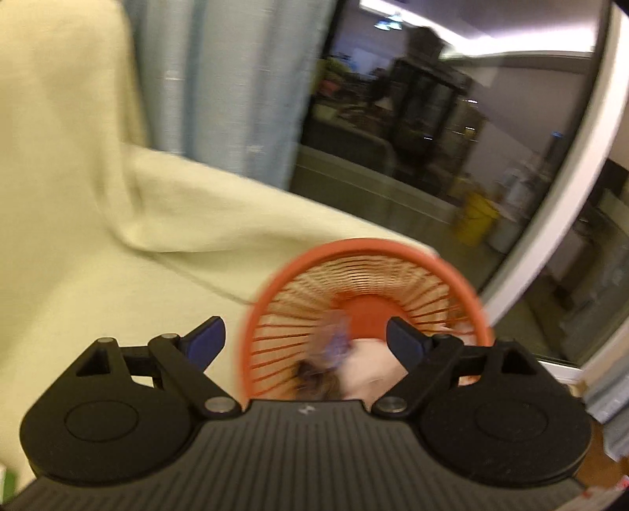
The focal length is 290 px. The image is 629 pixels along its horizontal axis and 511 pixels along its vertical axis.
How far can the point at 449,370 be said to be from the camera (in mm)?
77

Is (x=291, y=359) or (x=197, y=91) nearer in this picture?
(x=291, y=359)

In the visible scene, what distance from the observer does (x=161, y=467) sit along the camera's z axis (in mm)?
38

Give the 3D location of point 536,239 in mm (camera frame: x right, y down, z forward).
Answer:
(672, -44, 678)

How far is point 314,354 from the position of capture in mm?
302

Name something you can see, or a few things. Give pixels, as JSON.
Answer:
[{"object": "orange mesh basket", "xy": [366, 252]}]

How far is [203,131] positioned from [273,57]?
162 mm

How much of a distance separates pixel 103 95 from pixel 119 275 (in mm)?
277

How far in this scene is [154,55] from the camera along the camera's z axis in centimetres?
33.6

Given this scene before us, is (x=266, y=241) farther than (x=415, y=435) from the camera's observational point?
Yes

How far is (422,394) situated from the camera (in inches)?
2.54

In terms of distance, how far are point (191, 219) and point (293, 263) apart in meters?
0.240

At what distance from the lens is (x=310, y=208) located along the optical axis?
0.390m

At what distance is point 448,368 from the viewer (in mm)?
76

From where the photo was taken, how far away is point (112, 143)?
1.076ft

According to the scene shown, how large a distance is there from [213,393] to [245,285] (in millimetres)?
382

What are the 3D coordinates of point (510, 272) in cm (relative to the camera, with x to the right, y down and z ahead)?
(63.4, 6.0, 77.0)

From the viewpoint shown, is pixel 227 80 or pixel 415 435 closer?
pixel 415 435
